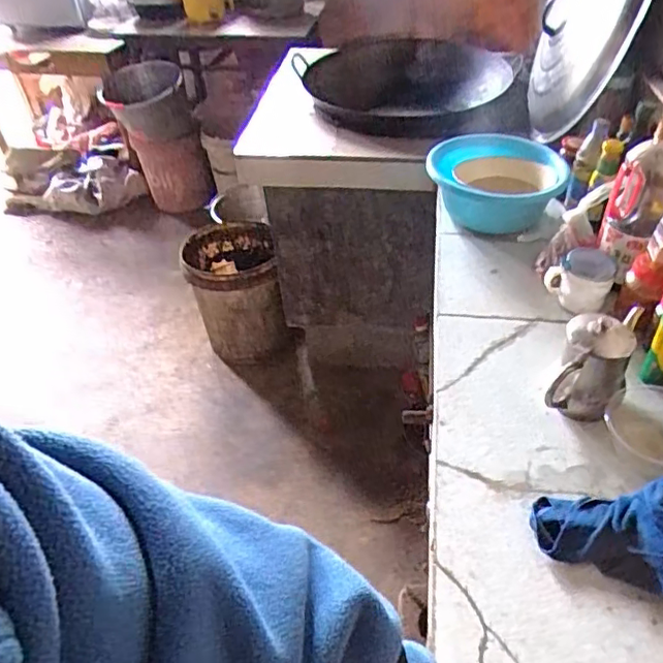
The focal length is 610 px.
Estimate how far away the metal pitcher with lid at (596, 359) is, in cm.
82.8
